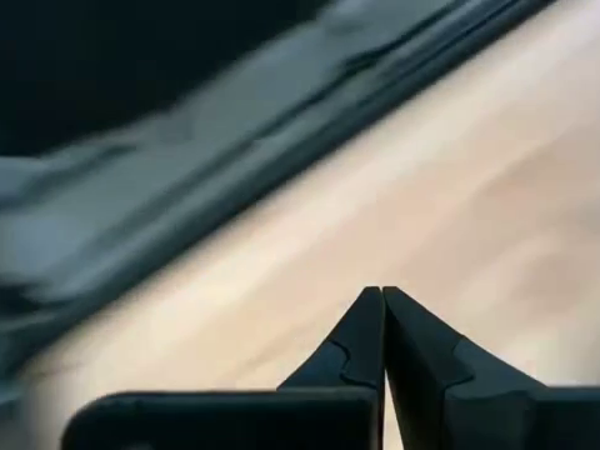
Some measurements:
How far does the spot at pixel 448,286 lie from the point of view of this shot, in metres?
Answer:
Along the camera's viewing axis, the spot at pixel 448,286 is 0.252 m out.
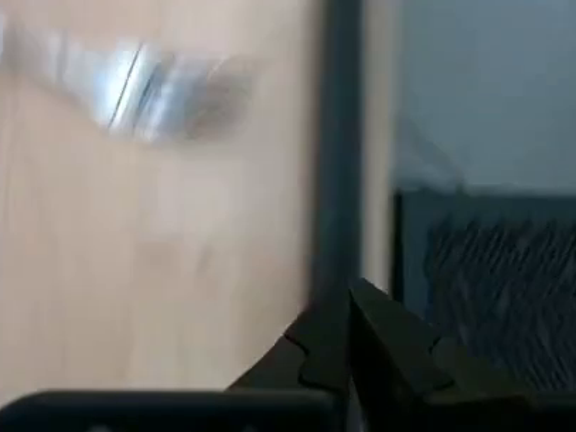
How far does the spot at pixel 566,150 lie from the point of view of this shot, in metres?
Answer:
Along the camera's viewing axis, the spot at pixel 566,150 is 1.132 m out.
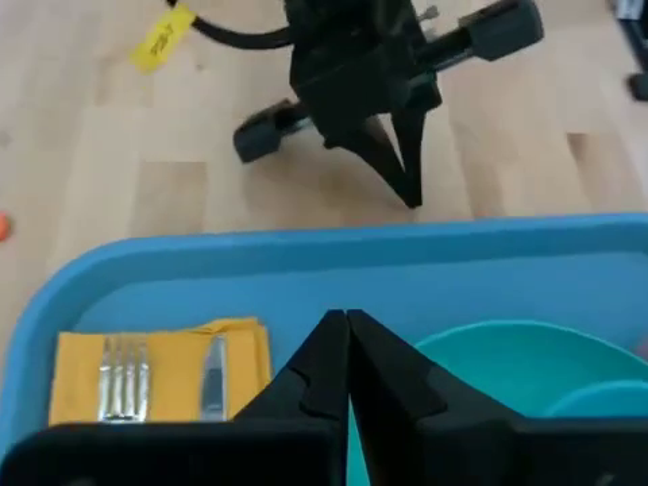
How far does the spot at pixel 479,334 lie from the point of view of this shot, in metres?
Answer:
Along the camera's viewing axis, the spot at pixel 479,334 is 0.244 m out.
